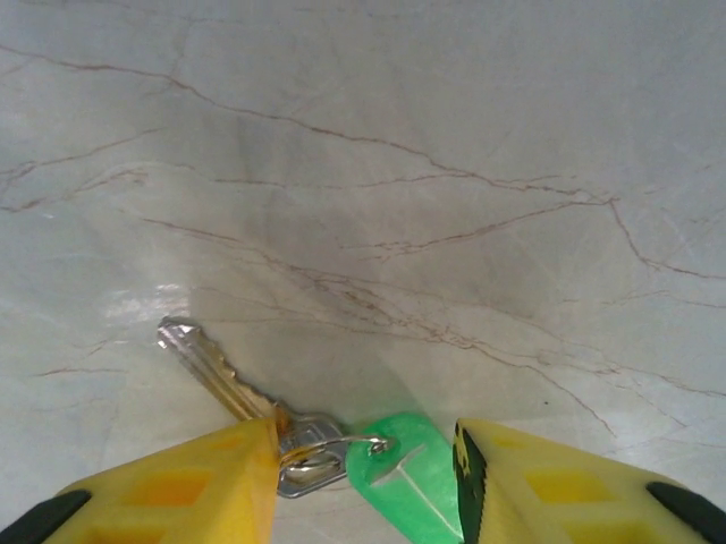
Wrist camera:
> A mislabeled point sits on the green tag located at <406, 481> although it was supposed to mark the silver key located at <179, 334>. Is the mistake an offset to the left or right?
right
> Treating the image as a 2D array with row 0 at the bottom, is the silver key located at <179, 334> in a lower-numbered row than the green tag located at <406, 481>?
no
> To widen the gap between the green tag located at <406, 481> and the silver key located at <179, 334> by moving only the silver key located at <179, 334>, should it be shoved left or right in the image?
left
